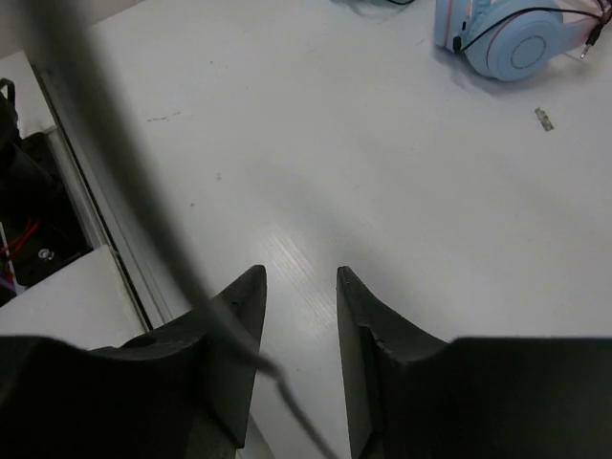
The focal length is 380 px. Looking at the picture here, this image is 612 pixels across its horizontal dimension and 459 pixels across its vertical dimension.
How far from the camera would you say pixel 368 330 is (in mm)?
83

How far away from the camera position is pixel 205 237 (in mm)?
355

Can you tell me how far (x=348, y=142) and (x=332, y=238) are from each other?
11.4cm

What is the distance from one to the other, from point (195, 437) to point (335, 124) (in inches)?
14.54

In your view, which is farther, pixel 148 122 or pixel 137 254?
pixel 148 122

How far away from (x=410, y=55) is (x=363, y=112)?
106 mm

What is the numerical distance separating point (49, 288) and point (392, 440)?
0.38 m

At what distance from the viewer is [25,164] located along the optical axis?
1.164 feet

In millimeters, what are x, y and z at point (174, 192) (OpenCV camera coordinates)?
(-144, -35, 386)

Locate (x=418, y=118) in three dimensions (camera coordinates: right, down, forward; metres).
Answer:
(0.110, -0.115, 0.397)

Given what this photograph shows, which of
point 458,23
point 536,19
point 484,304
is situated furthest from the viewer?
point 458,23

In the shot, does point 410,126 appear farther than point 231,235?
Yes

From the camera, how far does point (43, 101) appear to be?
0.47 metres

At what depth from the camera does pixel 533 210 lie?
32.9 cm

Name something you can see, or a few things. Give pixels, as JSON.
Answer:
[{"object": "blurred cable", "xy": [124, 163]}]

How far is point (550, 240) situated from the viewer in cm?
31.4

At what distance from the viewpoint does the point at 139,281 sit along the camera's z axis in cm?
34.1

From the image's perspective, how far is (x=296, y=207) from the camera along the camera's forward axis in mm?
360
